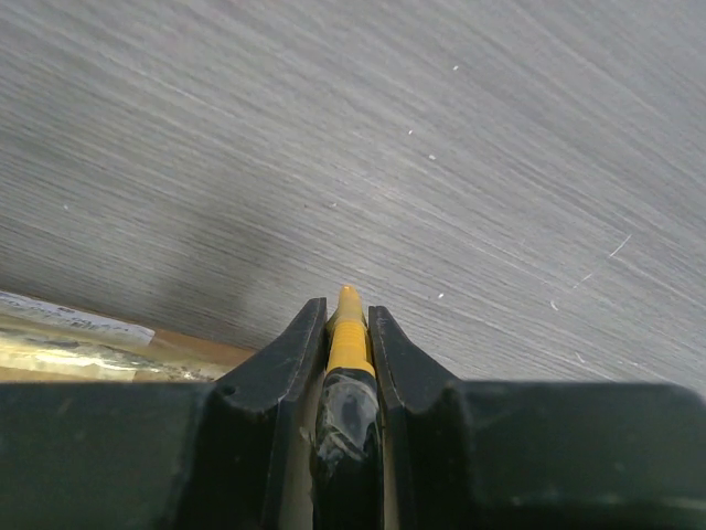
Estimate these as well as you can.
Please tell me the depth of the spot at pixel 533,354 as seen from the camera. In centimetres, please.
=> 31.6 cm
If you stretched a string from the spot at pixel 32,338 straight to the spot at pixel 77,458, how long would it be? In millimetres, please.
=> 176 mm
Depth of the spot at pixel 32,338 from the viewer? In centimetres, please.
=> 16.8 cm
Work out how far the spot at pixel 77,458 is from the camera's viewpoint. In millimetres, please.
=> 30 mm
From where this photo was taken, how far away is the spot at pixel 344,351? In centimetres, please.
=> 10.1 cm
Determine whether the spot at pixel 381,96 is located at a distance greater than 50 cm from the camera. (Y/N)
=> N
